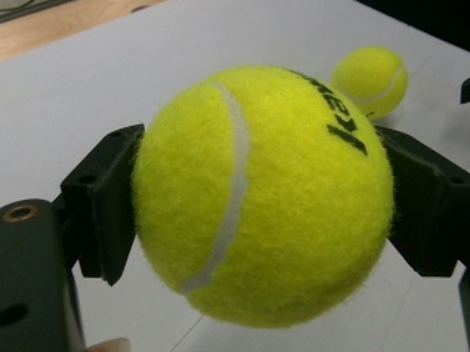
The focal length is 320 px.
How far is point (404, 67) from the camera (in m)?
0.280
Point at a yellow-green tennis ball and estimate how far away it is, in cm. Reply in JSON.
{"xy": [262, 182], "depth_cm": 6.6}
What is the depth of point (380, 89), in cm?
27.2
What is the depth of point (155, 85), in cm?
31.2
